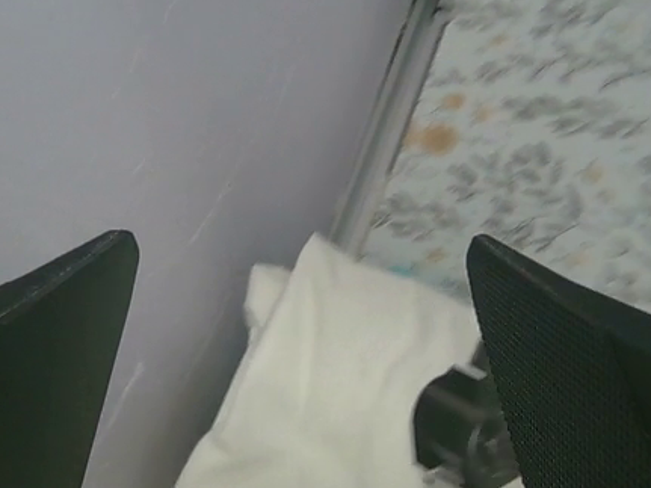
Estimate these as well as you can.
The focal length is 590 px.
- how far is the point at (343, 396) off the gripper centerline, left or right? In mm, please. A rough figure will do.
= right by 24
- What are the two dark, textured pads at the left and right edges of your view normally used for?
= Grasping and holding objects
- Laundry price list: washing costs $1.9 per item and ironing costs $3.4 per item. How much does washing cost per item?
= Washing costs $1.9 per item.
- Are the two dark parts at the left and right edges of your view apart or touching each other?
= They are apart, with a wide gap between them.
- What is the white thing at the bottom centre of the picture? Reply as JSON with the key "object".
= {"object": "white cloth"}
